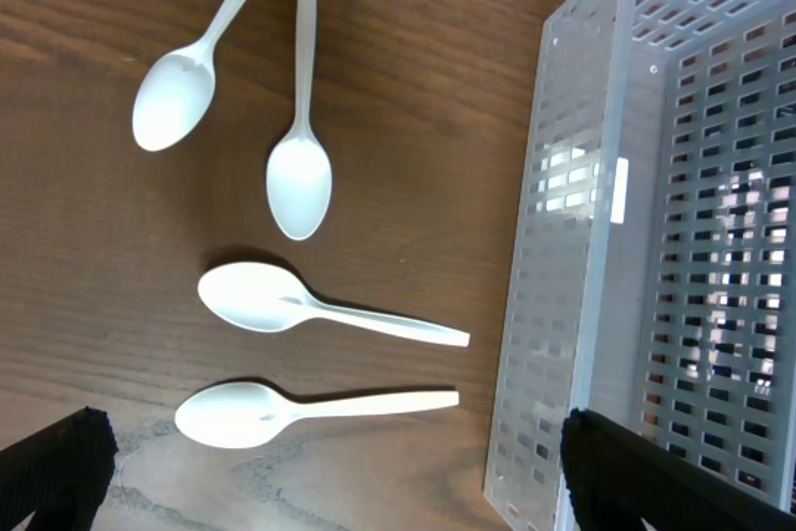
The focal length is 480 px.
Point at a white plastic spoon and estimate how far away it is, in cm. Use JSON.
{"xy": [176, 90], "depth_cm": 26.2}
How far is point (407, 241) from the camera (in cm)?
29.6
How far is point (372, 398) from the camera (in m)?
0.290
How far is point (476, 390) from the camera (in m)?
0.306
